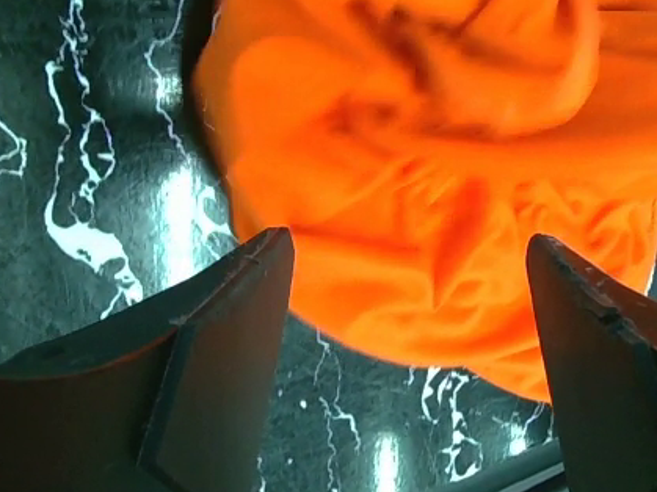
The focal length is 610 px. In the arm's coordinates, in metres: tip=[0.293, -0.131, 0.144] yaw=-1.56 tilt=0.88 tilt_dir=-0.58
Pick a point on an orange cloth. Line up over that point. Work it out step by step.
Orange cloth: at (458, 63)
Spot straight below the gripper: (263, 178)
Error right in the picture ≈ 0.072 m
Error up in the picture ≈ 0.044 m
Picture right, in the arm's axes = (cos(yaw), sin(yaw)) = (cos(-1.56), sin(-1.56)) = (0.011, -1.000)
Picture up, in the arm's axes = (-sin(yaw), cos(yaw)) = (1.000, 0.011)
Move = error right × picture right + error up × picture up = 0.072 × (0.011, -1.000) + 0.044 × (1.000, 0.011) = (0.045, -0.072) m
Goal = tip + move = (0.293, -0.131) + (0.045, -0.072) = (0.338, -0.203) m
Distance to move = √(0.045² + (-0.072)²) = 0.085 m
Lined up already (within 0.02 m)? 0.085 ≥ 0.02, so no
